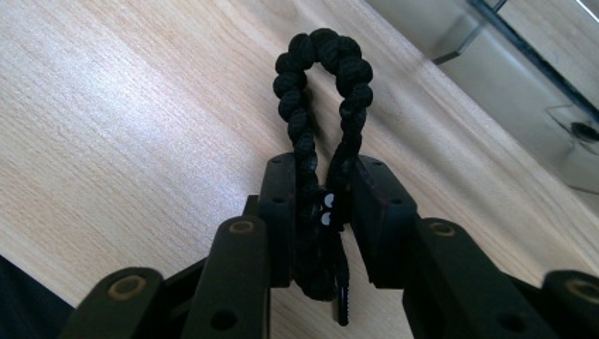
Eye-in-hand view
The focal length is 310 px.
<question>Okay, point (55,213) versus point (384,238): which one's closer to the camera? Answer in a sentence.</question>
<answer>Between point (55,213) and point (384,238), the one that comes first in depth is point (384,238).</answer>
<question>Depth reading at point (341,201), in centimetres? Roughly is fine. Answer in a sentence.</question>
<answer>The distance from the camera to point (341,201) comes out to 9 centimeters.</answer>
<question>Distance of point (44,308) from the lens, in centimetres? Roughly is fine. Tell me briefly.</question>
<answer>The distance between the lens and point (44,308) is 15 centimeters.</answer>
